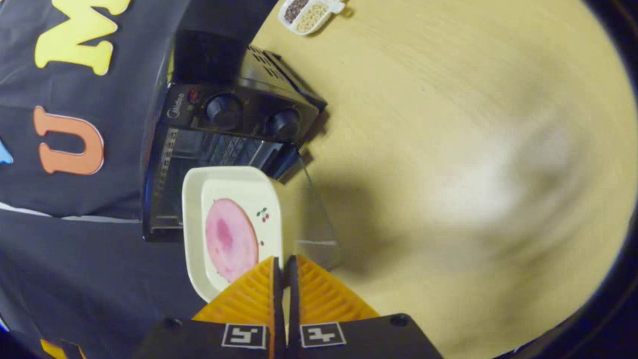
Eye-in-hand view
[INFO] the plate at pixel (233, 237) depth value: 18.1 cm.
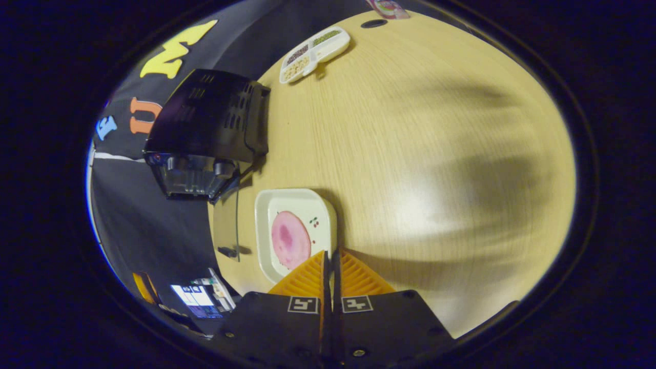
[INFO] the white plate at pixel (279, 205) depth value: 19.9 cm.
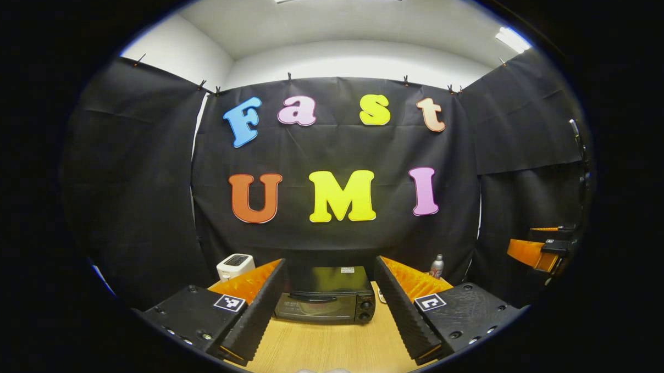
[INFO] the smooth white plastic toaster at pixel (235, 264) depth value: 58.4 cm.
